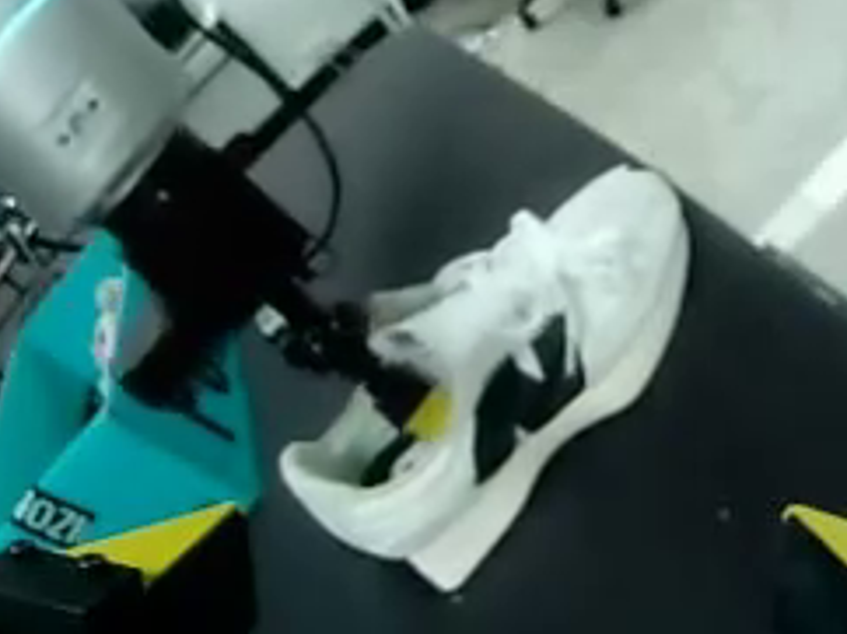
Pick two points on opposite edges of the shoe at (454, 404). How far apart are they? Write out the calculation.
Physical span: about 27.6 cm
Endpoints: (334, 532), (663, 183)
Span in pixels = sqrt((663 - 334)^2 + (532 - 183)^2) = 480 px
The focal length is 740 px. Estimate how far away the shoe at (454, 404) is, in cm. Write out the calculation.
Depth = focal length * physical span / span in pixels = 740 * 27.6 / 480 = 42.5 cm
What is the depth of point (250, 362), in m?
0.705
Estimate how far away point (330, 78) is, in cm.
336.7
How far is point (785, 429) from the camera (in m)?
0.352
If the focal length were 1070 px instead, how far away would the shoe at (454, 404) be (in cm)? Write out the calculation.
Depth = focal length * physical span / span in pixels = 1070 * 27.6 / 480 = 61.5 cm
